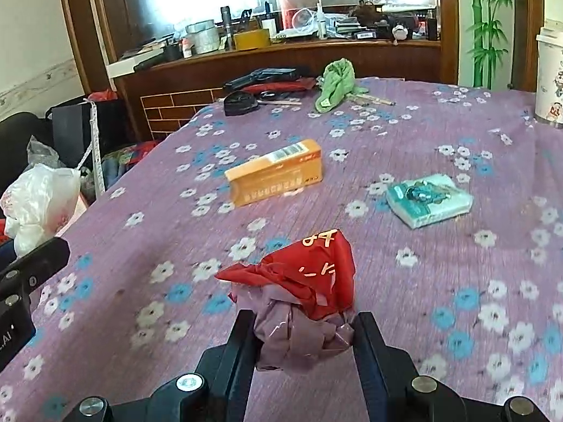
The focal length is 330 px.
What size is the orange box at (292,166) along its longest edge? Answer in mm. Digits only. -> 101
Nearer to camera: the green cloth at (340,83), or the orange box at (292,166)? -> orange box
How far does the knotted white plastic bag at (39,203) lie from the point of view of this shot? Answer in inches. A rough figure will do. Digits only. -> 6
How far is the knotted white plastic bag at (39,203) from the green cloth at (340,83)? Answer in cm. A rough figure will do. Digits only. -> 57
